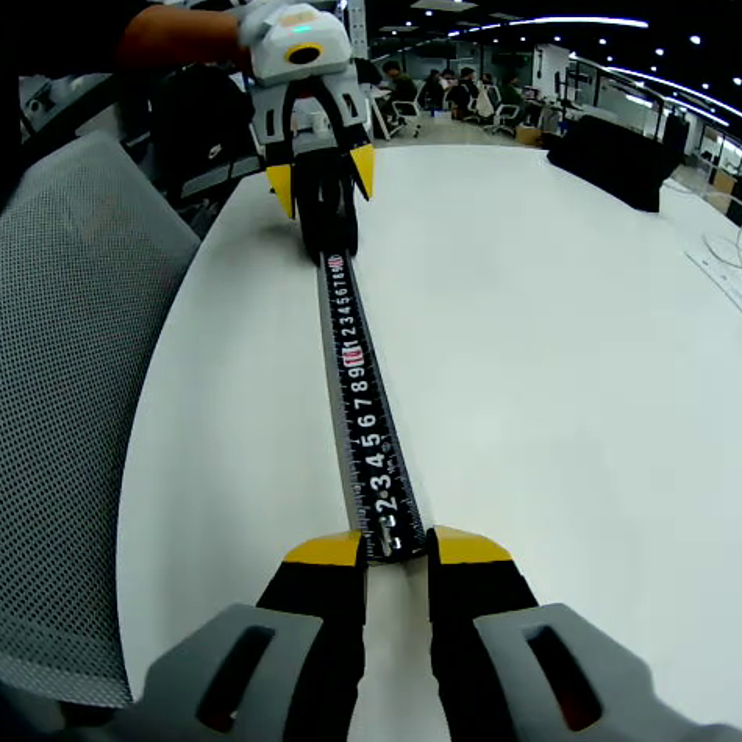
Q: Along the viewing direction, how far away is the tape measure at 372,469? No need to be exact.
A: 0.14 m from the camera.
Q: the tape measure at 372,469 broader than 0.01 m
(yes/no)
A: Yes.
